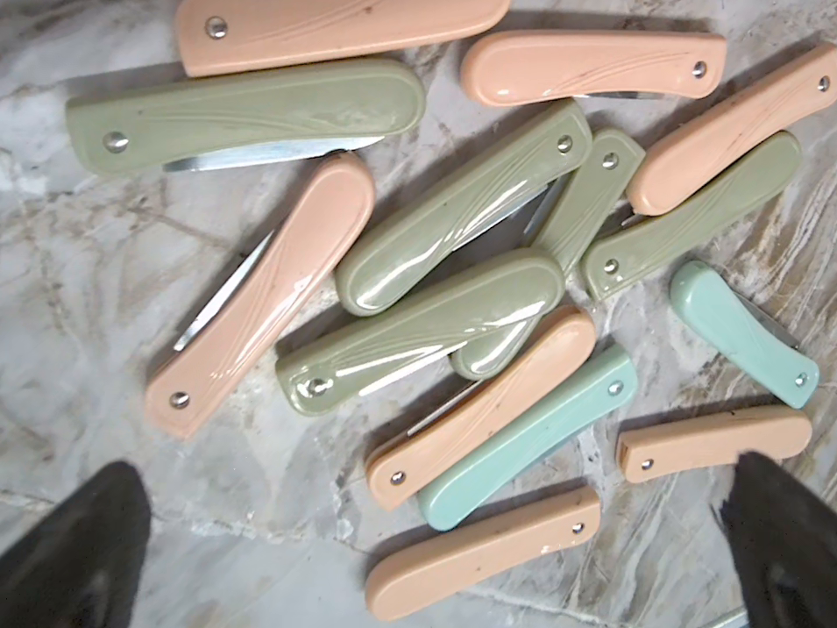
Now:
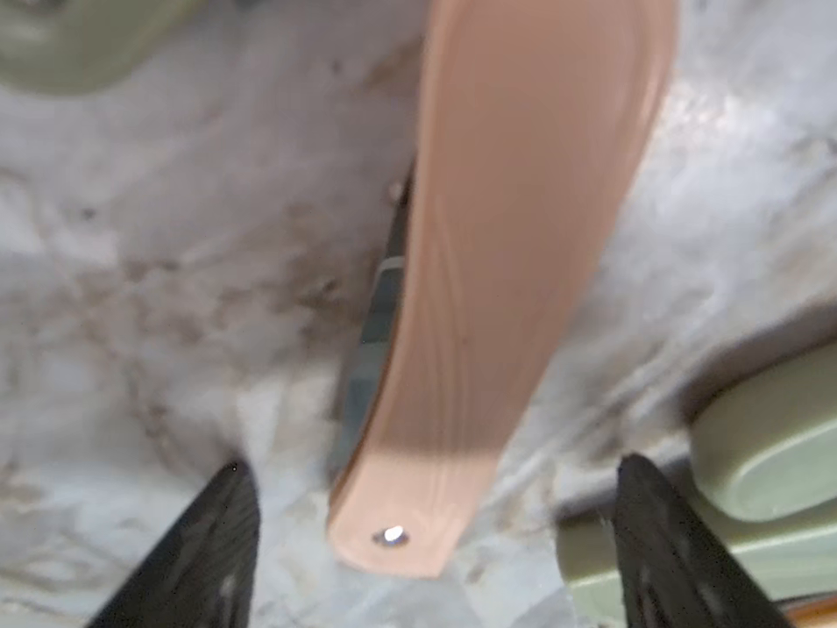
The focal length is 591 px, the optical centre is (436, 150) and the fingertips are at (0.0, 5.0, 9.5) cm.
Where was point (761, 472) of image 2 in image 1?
[358, 278]
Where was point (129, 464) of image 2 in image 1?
[36, 329]
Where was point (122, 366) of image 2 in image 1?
[40, 255]
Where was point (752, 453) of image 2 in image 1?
[351, 268]
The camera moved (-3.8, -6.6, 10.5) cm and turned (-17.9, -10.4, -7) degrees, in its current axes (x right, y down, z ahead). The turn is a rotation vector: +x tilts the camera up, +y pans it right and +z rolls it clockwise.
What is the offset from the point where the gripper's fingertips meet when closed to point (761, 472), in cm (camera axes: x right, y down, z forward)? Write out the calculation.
In image 1: (358, 278)
Lens distortion: small
Without the rotation = (358, 278) rotated by (17.9, 10.4, 7) degrees = (463, 87)
Shift in y = 87 − 472 = -385 px
Pixels from centre = 87 − 150 = -63 px
Depth = (focal length × move down − pixels from centre × move ahead) / shift = (591 × (-6.6) − (-63) × 10.5) / (-385) = (-3900.6 − (-661.5)) / (-385) = -3239.1 / (-385) = 8.4 cm
Right of the camera ≈ 4.6 cm
Down from the camera ≈ 4.3 cm
From the fingertips = (right, down, depth) − fingertips = (4.6, 4.3, 8.4) − (0.0, 5.0, 9.5) = (4.6, -0.7, -1.1) cm
If I closed now, would that point be between the fingertips? maybe
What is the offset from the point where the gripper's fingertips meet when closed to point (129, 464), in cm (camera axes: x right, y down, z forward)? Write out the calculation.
In image 1: (36, 329)
Lens distortion: small
Without the rotation = (36, 329) rotated by (17.9, 10.4, 7) degrees = (180, 94)
Shift in y = 94 − 464 = -370 px
Pixels from centre = 94 − 150 = -56 px
Depth = (focal length × move down − pixels from centre × move ahead) / shift = (591 × (-6.6) − (-56) × 10.5) / (-370) = (-3900.6 − (-588)) / (-370) = -3312.6 / (-370) = 9.0 cm
Right of the camera ≈ -4.6 cm
Down from the camera ≈ 4.4 cm
From the fingertips = (right, down, depth) − fingertips = (-4.6, 4.4, 9.0) − (0.0, 5.0, 9.5) = (-4.6, -0.6, -0.5) cm
If I closed now, would that point be between the fingertips? maybe
